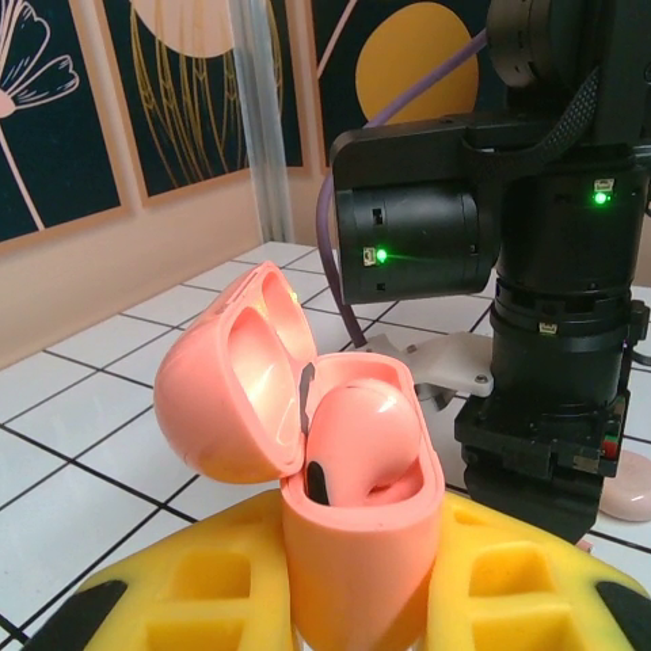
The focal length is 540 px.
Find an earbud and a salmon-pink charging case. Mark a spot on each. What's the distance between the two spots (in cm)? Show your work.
Earbud: pixel (366, 427), depth ≈ 7.1 cm
Salmon-pink charging case: pixel (219, 379), depth ≈ 6.1 cm
Difference across the image ≈ 1.9 cm
Depth difference = 7.1 - 6.1 = 1.0 cm
Total distance = √(difference across the image² + depth difference²) = √(1.9² + 1.0²) = 2.1 cm
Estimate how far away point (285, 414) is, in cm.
7.4
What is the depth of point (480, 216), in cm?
19.9
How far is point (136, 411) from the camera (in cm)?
45.5
